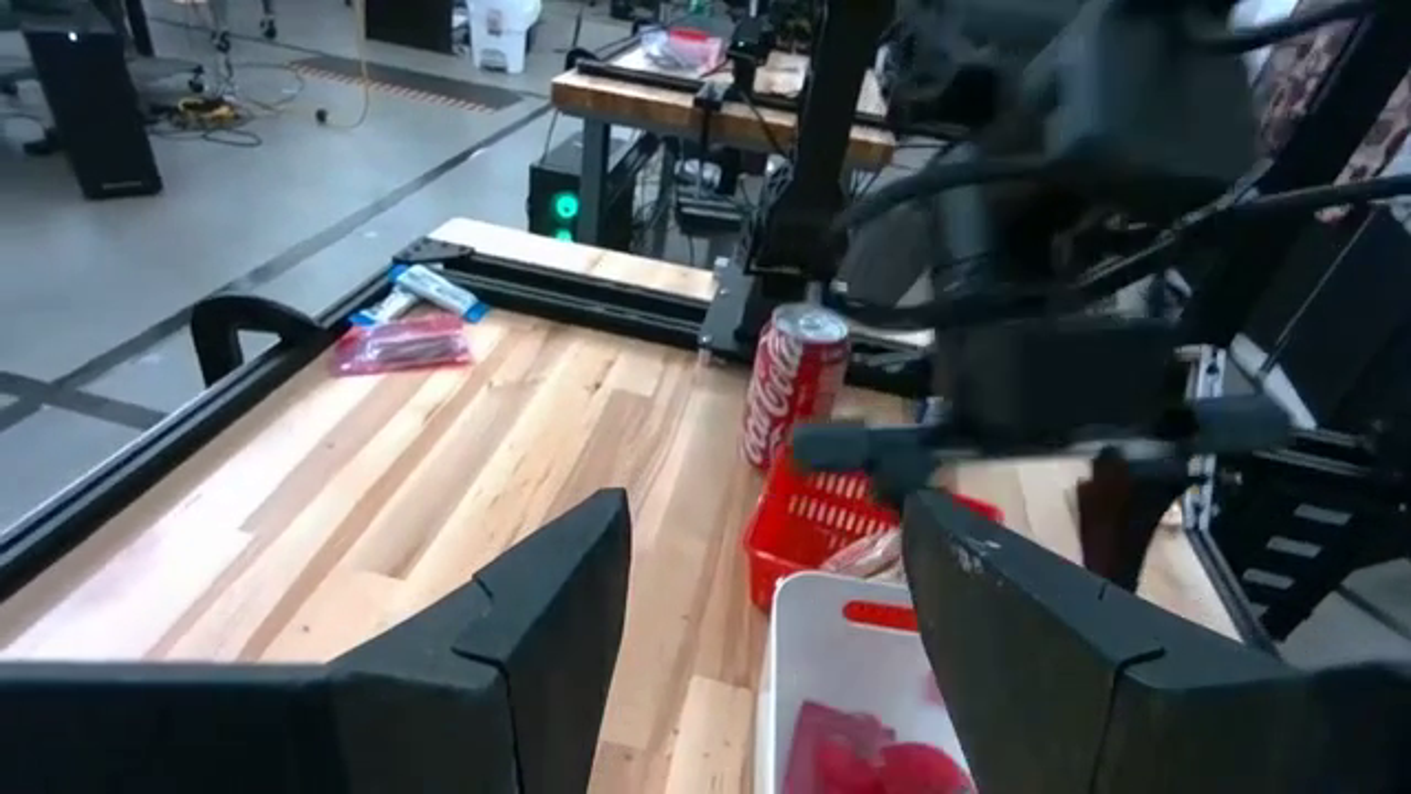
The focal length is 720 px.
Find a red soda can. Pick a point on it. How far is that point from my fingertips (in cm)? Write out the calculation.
Where the fingertips would meet: pixel (776, 528), depth ≈ 11.0 cm
Red soda can: pixel (801, 353), depth ≈ 48.7 cm
Forward = object depth - fingertip depth = 48.7 - 11.0 = 37.7 cm
Right of the fingertips ≈ 5.2 cm
Down from the fingertips ≈ -5.3 cm
Distance = √(forward² + right² + down²) = √(37.7² + 5.2² + (-5.3)²) = 38.4 cm
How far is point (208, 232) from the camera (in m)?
2.640
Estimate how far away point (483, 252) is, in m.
0.777
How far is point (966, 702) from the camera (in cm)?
8.6
